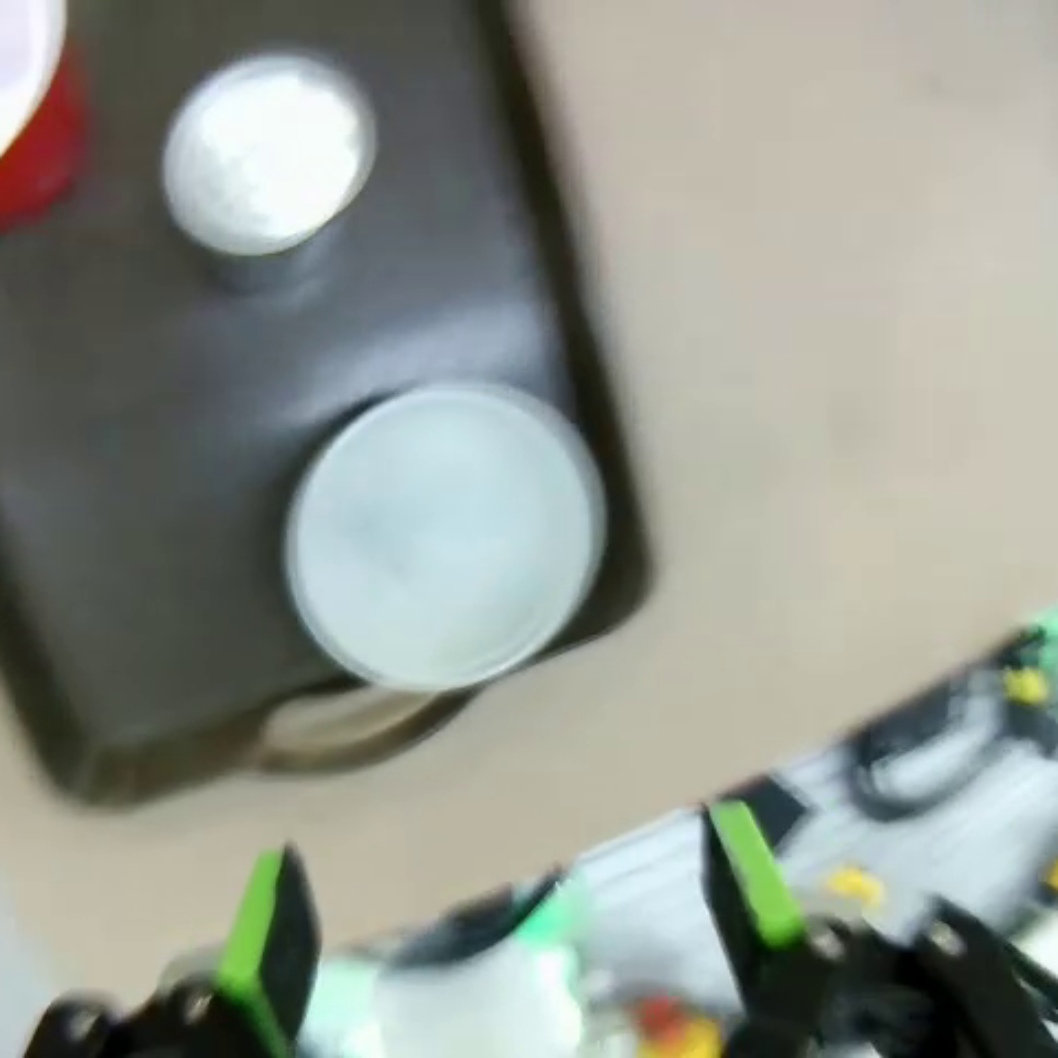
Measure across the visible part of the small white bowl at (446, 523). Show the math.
Actual size ≈ 13.1 cm
Edges: (445, 386), (445, 688)
Size in pixels = 688 - 386 = 302 px
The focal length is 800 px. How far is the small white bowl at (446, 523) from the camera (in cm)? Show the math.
Distance from the camera = focal length × actual size / size in pixels = 800 × 13.1 / 302 = 34.7 cm
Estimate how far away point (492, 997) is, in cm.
55.0
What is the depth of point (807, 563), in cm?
43.1
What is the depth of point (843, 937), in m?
0.085
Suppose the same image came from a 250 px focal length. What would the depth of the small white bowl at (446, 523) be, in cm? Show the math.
Distance from the camera = focal length × actual size / size in pixels = 250 × 13.1 / 302 = 10.8 cm
